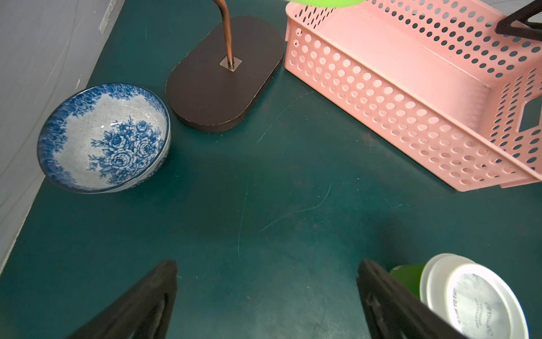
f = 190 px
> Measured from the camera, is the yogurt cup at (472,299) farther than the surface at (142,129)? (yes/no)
No
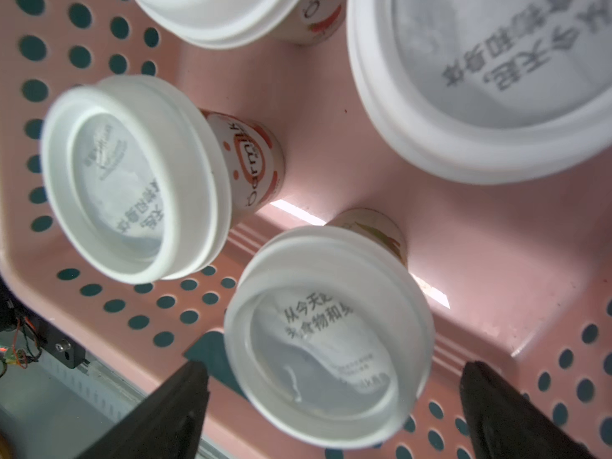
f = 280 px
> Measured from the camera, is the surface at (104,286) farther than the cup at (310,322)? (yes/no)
Yes
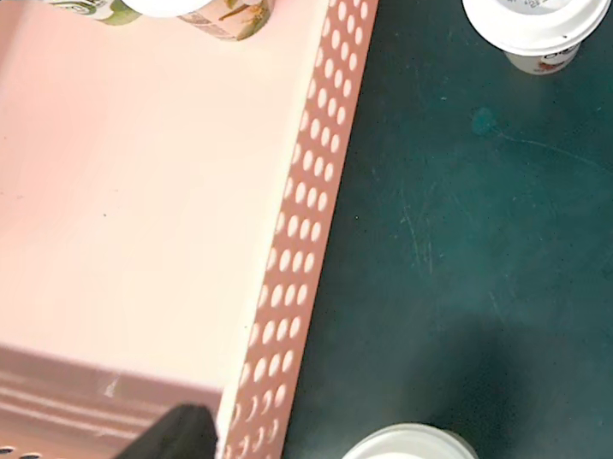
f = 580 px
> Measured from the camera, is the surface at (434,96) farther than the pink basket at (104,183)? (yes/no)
No
